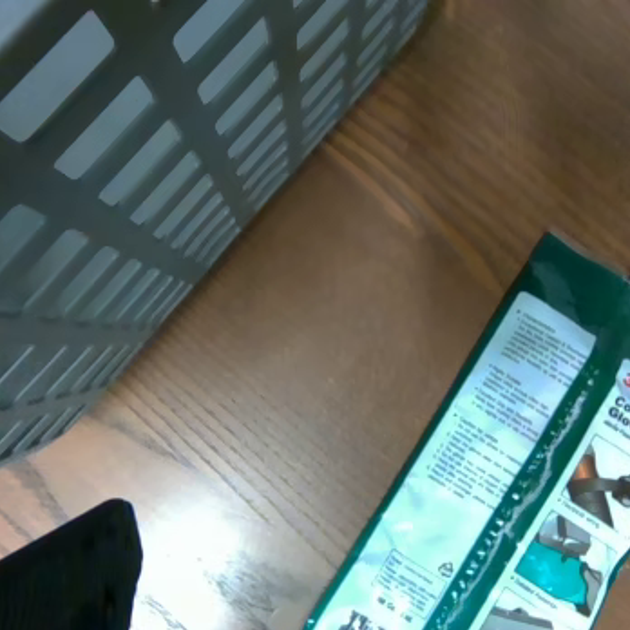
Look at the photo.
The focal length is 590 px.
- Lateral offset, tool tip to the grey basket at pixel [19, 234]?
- 0.079 metres left.
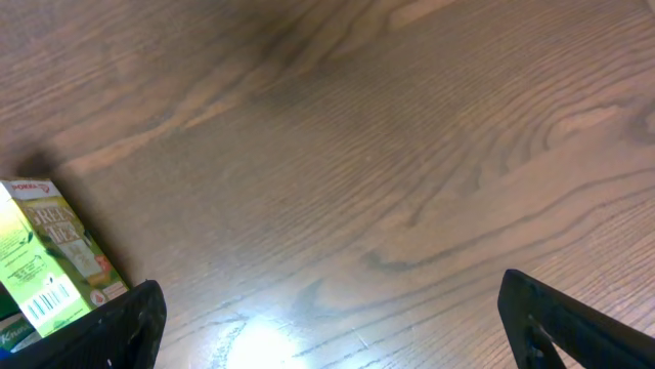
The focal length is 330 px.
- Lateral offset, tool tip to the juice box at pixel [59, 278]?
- 0.190 metres left.
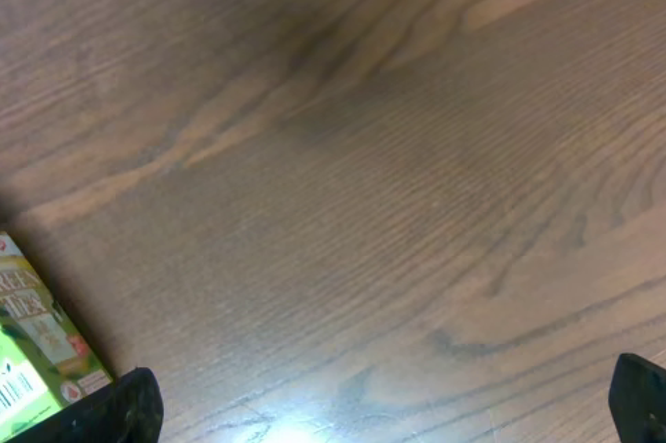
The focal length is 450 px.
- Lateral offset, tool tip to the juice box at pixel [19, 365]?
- 0.190 metres left.
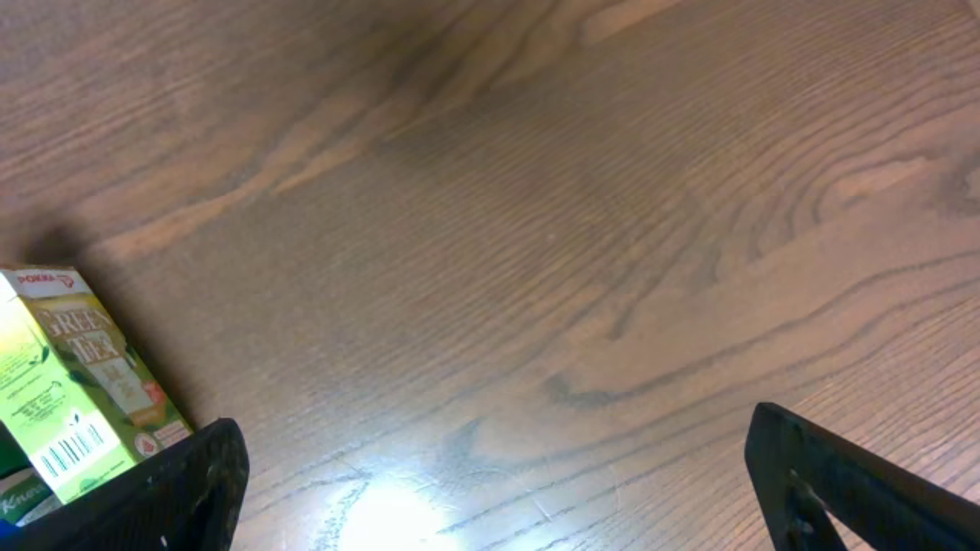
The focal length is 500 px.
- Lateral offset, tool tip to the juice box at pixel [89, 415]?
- 0.190 metres left.
